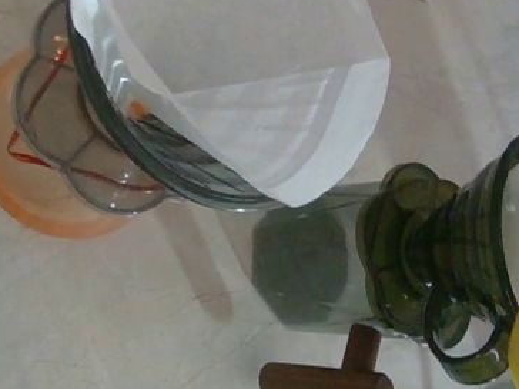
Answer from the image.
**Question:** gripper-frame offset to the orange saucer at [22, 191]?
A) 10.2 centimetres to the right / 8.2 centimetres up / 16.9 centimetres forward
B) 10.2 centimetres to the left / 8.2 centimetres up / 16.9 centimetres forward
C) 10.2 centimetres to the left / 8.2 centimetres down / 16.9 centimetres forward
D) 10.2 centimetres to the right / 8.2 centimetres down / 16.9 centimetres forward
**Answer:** C

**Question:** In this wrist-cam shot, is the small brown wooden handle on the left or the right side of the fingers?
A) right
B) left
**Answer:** A

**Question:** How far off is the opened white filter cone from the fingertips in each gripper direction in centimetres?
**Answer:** 0.2 centimetres to the left / 1.6 centimetres up / 13.0 centimetres forward

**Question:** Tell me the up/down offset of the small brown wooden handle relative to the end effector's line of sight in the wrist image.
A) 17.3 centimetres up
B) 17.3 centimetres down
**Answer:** B

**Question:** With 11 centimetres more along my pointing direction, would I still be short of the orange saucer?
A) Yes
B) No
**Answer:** A

